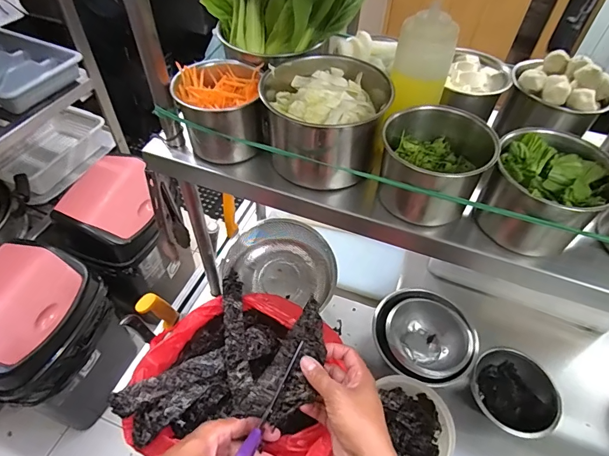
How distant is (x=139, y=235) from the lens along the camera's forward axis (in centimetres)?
132.9

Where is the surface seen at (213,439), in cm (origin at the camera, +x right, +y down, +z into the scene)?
(-10.0, 23.3, 43.0)

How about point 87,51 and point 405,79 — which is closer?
point 405,79

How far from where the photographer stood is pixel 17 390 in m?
1.04

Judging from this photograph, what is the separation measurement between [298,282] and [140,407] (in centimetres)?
39.3

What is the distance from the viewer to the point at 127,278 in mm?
1373

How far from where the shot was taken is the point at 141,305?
0.70 m

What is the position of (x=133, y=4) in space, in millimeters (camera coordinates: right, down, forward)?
(-178, -234, 406)

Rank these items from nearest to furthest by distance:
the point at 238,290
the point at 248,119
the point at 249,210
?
the point at 248,119 → the point at 238,290 → the point at 249,210

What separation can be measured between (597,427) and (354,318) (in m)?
0.52

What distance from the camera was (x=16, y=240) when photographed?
3.904ft

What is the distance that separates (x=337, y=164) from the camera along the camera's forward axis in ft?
1.61

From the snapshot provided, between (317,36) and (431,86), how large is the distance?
0.18 m

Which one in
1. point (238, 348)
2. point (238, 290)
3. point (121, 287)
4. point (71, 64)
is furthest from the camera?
point (121, 287)

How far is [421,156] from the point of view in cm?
46.3

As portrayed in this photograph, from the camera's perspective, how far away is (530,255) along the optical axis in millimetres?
453

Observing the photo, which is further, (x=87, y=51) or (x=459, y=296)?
(x=87, y=51)

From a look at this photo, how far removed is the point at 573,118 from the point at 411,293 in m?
0.42

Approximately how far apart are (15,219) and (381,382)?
120.9cm

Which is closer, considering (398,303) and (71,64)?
(398,303)

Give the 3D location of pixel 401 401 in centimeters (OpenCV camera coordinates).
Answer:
(15.3, 27.3, 61.1)

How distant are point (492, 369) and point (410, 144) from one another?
511 mm

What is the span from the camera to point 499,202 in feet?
1.41
